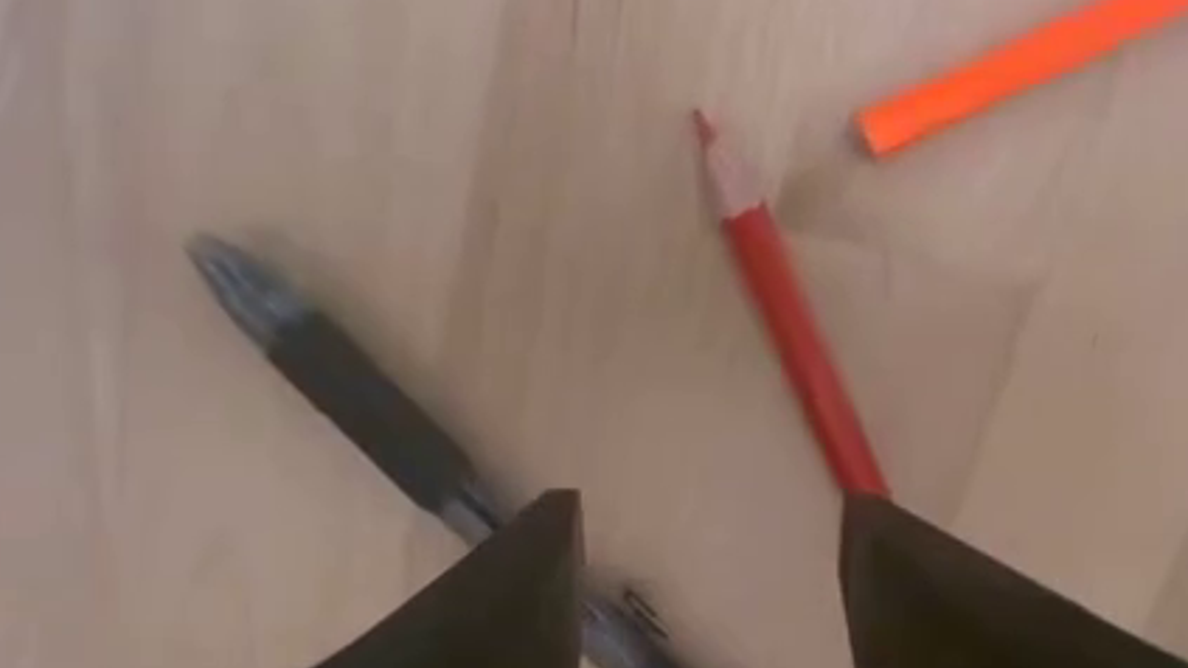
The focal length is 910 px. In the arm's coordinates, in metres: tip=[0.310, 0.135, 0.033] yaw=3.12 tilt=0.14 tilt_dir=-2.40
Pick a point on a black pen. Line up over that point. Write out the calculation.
Black pen: pixel (470, 506)
Spot straight below the gripper: (660, 452)
Gap right in the picture ≈ -0.031 m
Gap up in the picture ≈ -0.008 m
Picture right, in the arm's axes = (cos(yaw), sin(yaw)) = (cos(3.12), sin(3.12)) = (-1.000, 0.022)
Picture up, in the arm's axes = (-sin(yaw), cos(yaw)) = (-0.022, -1.000)
Move = gap right * picture right + gap up * picture up = -0.031 * (-1.000, 0.022) + (-0.008) * (-0.022, -1.000) = (0.031, 0.007) m
Goal = tip + move = (0.310, 0.135) + (0.031, 0.007) = (0.341, 0.142) m
Distance to move = sqrt(0.031^2 + 0.007^2) = 0.032 m
Lined up before moving (within 0.02 m)? 0.032 >= 0.02, so no
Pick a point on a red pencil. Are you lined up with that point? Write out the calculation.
Red pencil: pixel (790, 304)
Spot straight below the gripper: (660, 452)
Gap right in the picture ≈ 0.019 m
Gap up in the picture ≈ 0.024 m
Picture right, in the arm's axes = (cos(yaw), sin(yaw)) = (cos(3.12), sin(3.12)) = (-1.000, 0.022)
Picture up, in the arm's axes = (-sin(yaw), cos(yaw)) = (-0.022, -1.000)
Move = gap right * picture right + gap up * picture up = 0.019 * (-1.000, 0.022) + 0.024 * (-0.022, -1.000) = (-0.020, -0.024) m
Goal = tip + move = (0.310, 0.135) + (-0.020, -0.024) = (0.290, 0.111) m
Distance to move = sqrt((-0.020)^2 + (-0.024)^2) = 0.031 m
Lined up (within 0.02 m)? 0.031 >= 0.02, so no
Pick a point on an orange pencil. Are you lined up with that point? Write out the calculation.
Orange pencil: pixel (1116, 21)
Spot straight below the gripper: (660, 452)
Gap right in the picture ≈ 0.067 m
Gap up in the picture ≈ 0.066 m
Picture right, in the arm's axes = (cos(yaw), sin(yaw)) = (cos(3.12), sin(3.12)) = (-1.000, 0.022)
Picture up, in the arm's axes = (-sin(yaw), cos(yaw)) = (-0.022, -1.000)
Move = gap right * picture right + gap up * picture up = 0.067 * (-1.000, 0.022) + 0.066 * (-0.022, -1.000) = (-0.068, -0.065) m
Goal = tip + move = (0.310, 0.135) + (-0.068, -0.065) = (0.242, 0.070) m
Distance to move = sqrt((-0.068)^2 + (-0.065)^2) = 0.094 m
Lined up (within 0.02 m)? 0.094 >= 0.02, so no
